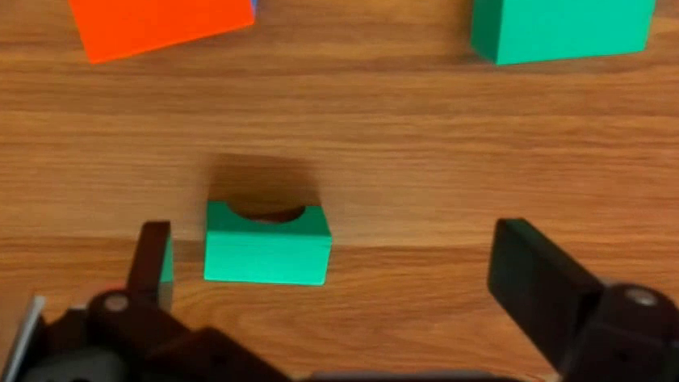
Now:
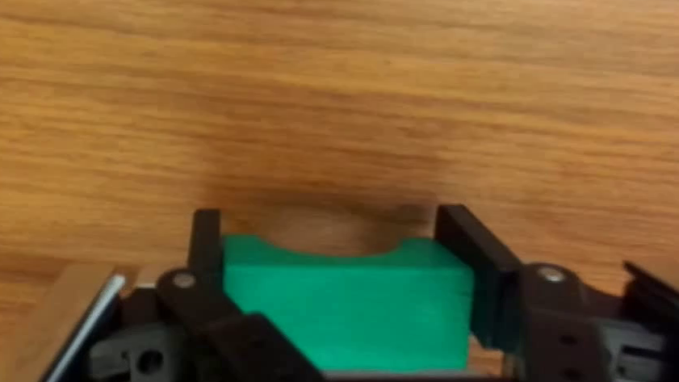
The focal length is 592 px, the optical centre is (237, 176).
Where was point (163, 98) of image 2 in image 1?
[119, 146]
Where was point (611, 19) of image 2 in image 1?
[374, 87]
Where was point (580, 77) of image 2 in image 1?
[360, 118]
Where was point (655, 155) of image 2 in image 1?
[407, 156]
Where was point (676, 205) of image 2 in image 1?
[423, 181]
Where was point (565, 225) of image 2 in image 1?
[361, 197]
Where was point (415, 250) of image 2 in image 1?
[266, 227]
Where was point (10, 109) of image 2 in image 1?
[29, 159]
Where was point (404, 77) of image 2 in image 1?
[259, 125]
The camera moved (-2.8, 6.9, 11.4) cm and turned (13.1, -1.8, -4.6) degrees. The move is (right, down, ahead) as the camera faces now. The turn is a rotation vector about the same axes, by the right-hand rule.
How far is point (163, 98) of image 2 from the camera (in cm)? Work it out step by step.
Same point in image 1: (119, 146)
Lens distortion: small
Corrected for the turn = (119, 146) rotated by (-13.1, 1.8, 4.6) degrees = (134, 273)
Shift in y = 273 − 98 = 175 px
Pixels from centre = 273 − 176 = 97 px
Depth = (focal length × move down − pixels from centre × move ahead) / shift = (592 × 6.9 − 97 × 11.4) / 175 = (4084.8 − 1105.8) / 175 = 2979 / 175 = 17.0 cm
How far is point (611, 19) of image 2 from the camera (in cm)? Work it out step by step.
Same point in image 1: (374, 87)
Lens distortion: small
Corrected for the turn = (374, 87) rotated by (-13.1, 1.8, 4.6) degrees = (394, 235)
Shift in x = 394 − 611 = -217 px
Pixels from centre = 394 − 237 = 157 px
Depth = (focal length × move right − pixels from centre × move ahead) / shift = (592 × (-2.8) − 157 × 11.4) / (-217) = (-1657.6 − 1789.8) / (-217) = -3447.4 / (-217) = 15.9 cm
